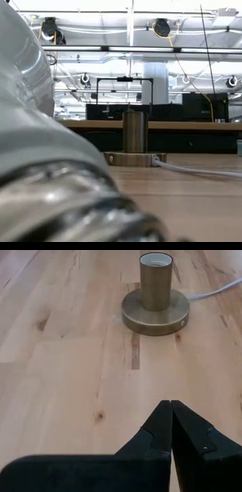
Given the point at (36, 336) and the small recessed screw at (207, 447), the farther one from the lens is the point at (36, 336).
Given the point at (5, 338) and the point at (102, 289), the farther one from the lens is the point at (102, 289).
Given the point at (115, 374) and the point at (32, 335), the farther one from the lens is the point at (32, 335).
